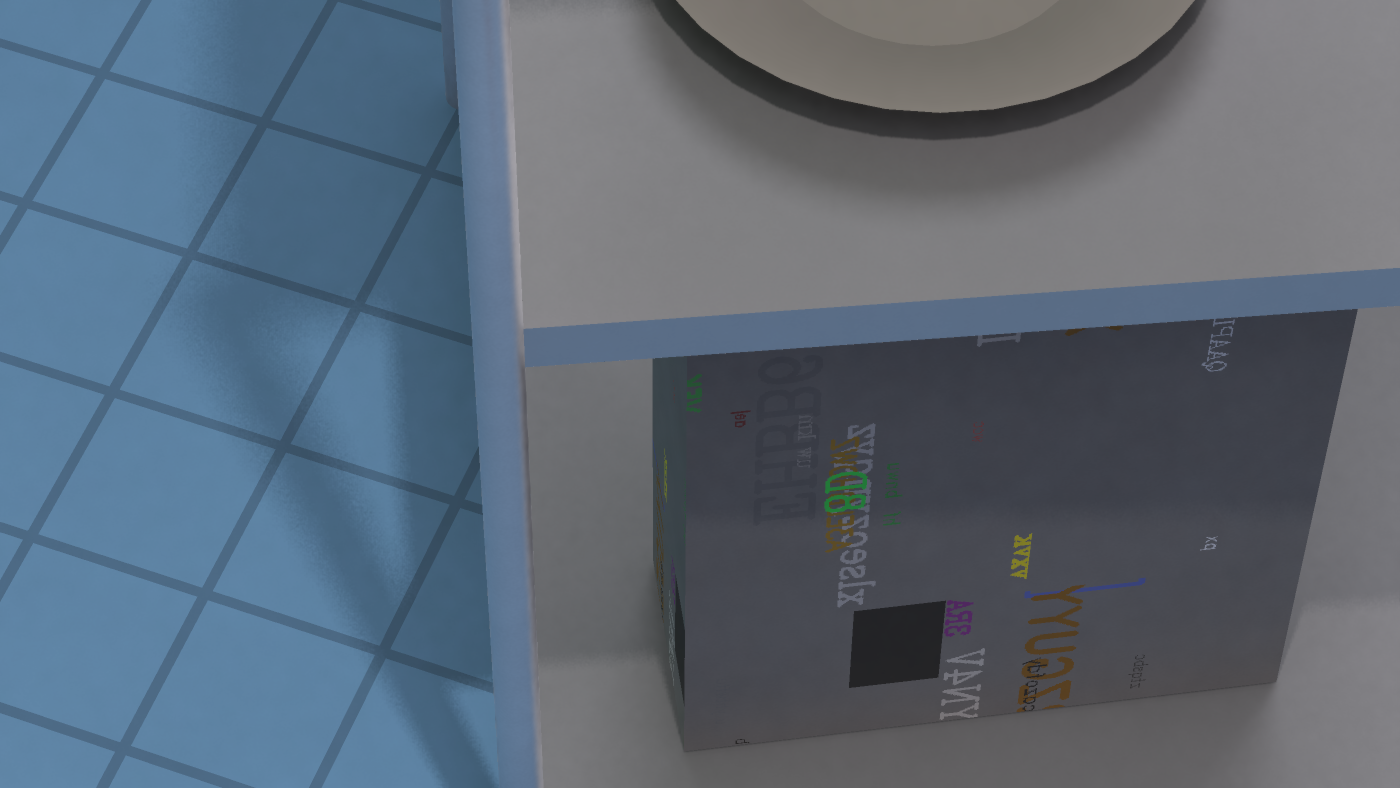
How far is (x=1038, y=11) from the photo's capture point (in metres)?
1.027

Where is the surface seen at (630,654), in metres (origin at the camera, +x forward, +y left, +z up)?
(1.217, 0.020, -0.074)

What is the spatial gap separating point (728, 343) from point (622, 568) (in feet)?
0.838

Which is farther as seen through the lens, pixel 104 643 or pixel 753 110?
pixel 104 643

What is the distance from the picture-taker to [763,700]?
3.875 feet

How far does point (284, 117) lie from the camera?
1.350 meters

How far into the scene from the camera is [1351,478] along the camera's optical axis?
1.254 metres

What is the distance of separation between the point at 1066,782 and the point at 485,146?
355 mm

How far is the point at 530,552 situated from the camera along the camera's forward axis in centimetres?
104.5

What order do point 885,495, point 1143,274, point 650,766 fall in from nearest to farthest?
point 1143,274 < point 885,495 < point 650,766

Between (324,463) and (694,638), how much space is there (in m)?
0.170

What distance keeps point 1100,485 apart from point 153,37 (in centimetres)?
39.9

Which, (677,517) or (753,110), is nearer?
(753,110)

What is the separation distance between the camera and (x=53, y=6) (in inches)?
54.17

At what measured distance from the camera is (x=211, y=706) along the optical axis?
1.223m

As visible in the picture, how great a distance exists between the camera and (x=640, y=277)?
98.4 centimetres

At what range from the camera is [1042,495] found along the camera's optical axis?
1.118 m

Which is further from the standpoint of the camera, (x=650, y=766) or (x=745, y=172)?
(x=650, y=766)

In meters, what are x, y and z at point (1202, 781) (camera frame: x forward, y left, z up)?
(1.193, -0.140, -0.108)

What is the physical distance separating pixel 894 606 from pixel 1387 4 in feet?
0.729

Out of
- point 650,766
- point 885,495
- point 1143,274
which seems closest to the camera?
point 1143,274

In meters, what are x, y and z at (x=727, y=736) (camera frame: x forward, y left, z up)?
(1.194, -0.008, -0.095)
